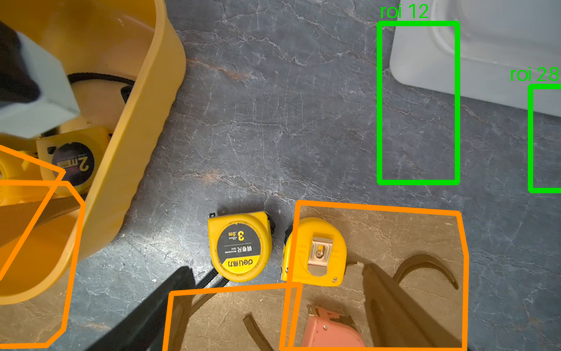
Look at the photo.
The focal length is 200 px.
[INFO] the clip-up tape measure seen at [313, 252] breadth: 0.06 m
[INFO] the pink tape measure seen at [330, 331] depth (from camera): 0.18 m
